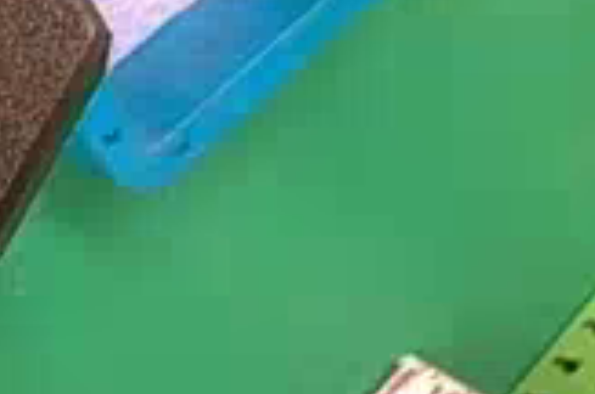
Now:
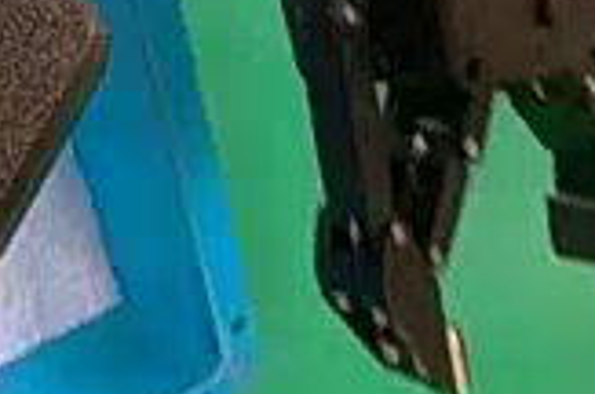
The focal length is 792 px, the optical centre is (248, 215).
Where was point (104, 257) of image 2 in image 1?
out of view
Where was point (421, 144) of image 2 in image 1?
out of view
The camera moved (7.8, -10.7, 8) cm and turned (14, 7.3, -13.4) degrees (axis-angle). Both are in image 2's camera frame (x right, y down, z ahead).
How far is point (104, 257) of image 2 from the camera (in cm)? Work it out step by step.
Match in image 1: out of view, so can't triangulate
Depth by eye ≈ 39.1 cm
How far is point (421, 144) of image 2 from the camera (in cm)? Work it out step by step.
Match in image 1: out of view, so can't triangulate
Depth by eye ≈ 18.5 cm
